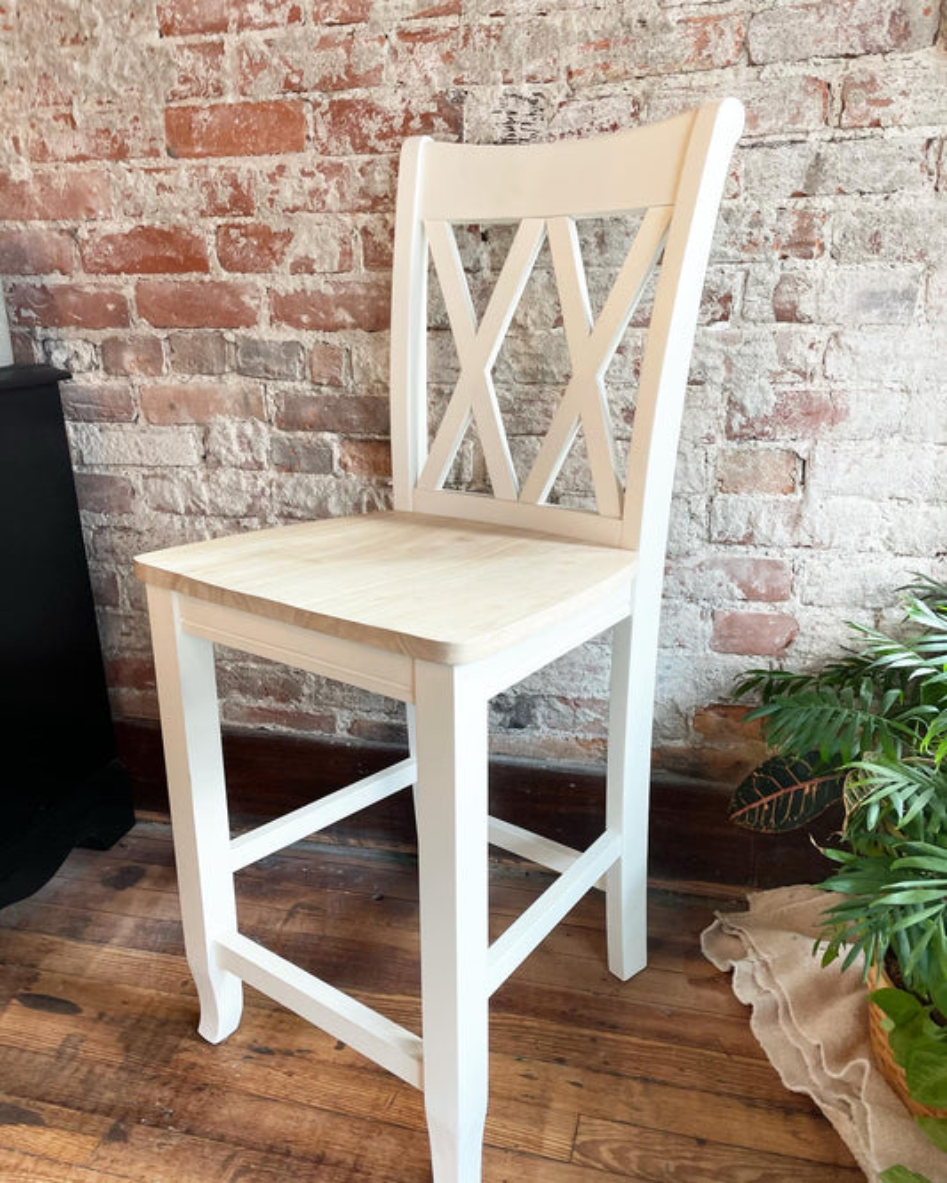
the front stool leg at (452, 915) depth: 4.5 ft
